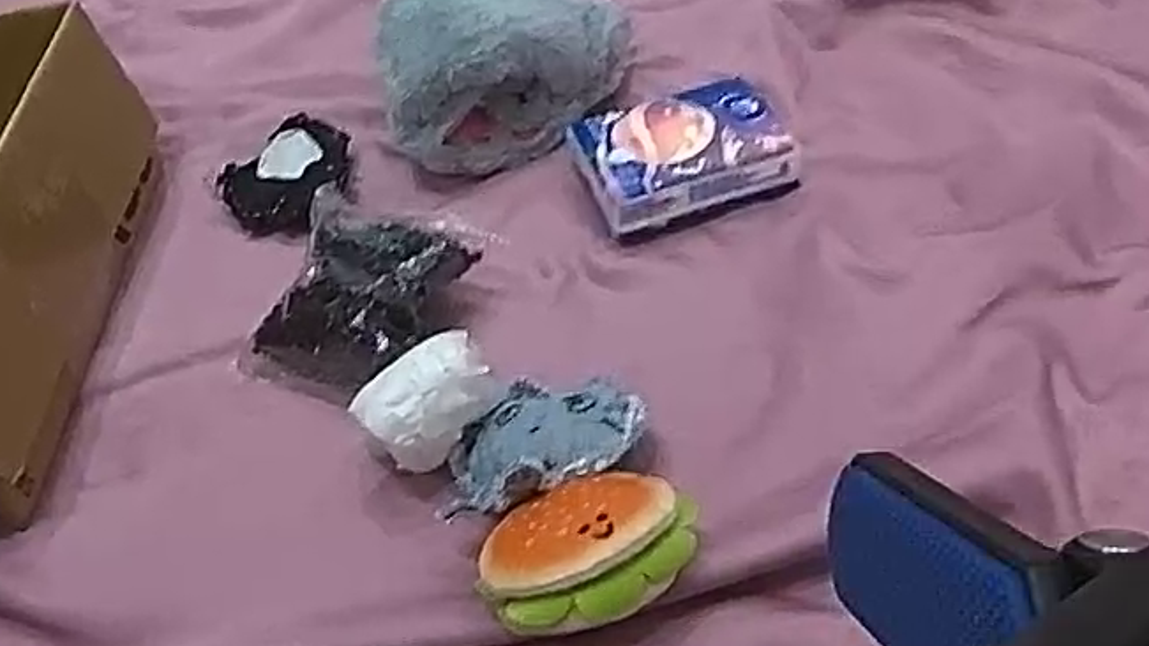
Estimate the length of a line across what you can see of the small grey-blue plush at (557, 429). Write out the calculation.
True size ≈ 6.4 cm
Edge pixels: (449, 470), (639, 399)
Size in pixels = sqrt((639 - 449)^2 + (470 - 399)^2) = 203 px
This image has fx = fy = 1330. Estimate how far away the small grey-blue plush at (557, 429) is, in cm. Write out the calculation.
Depth = focal length * true size / size in pixels = 1330 * 6.4 / 203 = 41.9 cm
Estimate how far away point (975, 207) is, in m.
0.432
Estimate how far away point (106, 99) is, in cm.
53.5
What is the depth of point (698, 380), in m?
0.412
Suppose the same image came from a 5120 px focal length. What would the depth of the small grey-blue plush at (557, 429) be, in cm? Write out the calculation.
Depth = focal length * true size / size in pixels = 5120 * 6.4 / 203 = 161.4 cm
